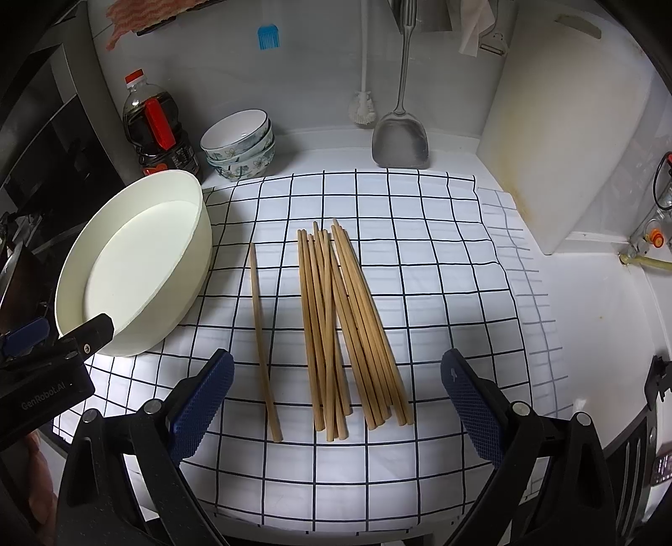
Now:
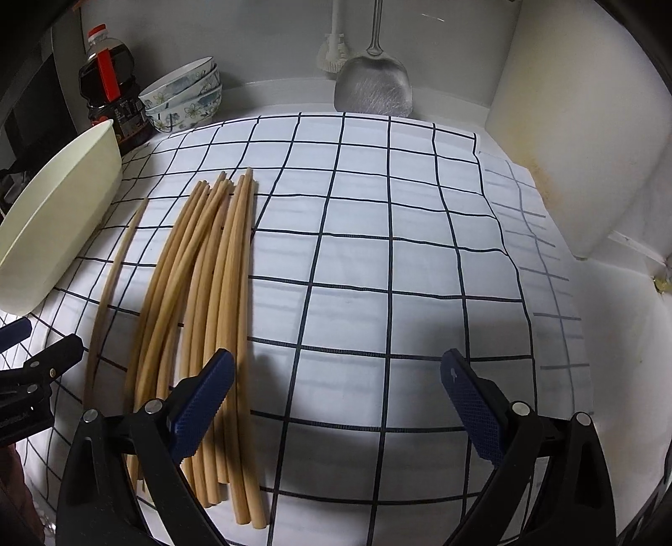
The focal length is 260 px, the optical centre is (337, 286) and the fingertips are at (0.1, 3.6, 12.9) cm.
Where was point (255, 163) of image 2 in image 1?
[335, 213]
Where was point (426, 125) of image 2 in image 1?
[442, 175]
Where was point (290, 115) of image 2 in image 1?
[347, 171]
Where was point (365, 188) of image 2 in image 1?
[414, 230]
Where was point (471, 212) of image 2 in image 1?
[477, 239]
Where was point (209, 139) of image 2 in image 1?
[287, 191]
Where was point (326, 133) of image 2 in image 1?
[378, 187]
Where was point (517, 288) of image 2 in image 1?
[505, 283]
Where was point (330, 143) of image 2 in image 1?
[383, 195]
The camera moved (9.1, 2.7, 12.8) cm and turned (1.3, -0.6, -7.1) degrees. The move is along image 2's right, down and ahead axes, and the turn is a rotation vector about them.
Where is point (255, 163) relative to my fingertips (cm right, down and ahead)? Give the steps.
Match in image 1: (335, 213)
Lens distortion: too large to triangulate
Depth ≈ 21.8 cm
Right of the camera ≈ -7.8 cm
Down from the camera ≈ -11.7 cm
From the fingertips = (right, down, depth) − fingertips = (-7.8, -11.7, 21.8) − (0.1, 3.6, 12.9) = (-7.9, -15.3, 8.9) cm
Would closing now pinch that exact spot? no
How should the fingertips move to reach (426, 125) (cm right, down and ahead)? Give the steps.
Match in image 1: (442, 175)
Lens distortion: too large to triangulate
Depth ≈ 21.9 cm
Right of the camera ≈ 9.2 cm
Down from the camera ≈ -16.6 cm
From the fingertips = (right, down, depth) − fingertips = (9.2, -16.6, 21.9) − (0.1, 3.6, 12.9) = (9.1, -20.2, 9.0) cm
Would closing now pinch that exact spot? no
